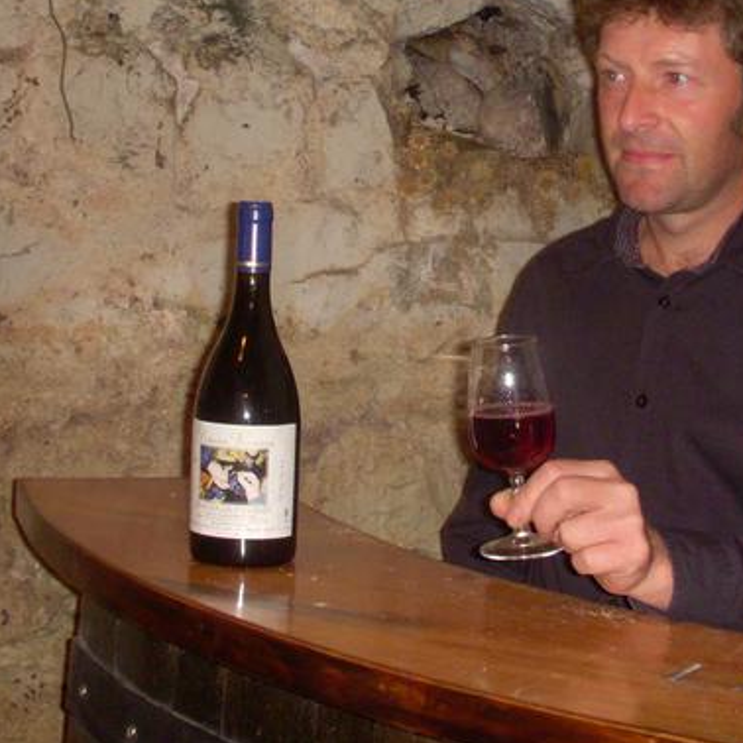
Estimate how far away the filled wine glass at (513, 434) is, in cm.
128.8
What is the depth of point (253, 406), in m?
1.373
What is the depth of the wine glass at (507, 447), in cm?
128.8
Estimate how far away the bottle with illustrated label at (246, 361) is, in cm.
141.7
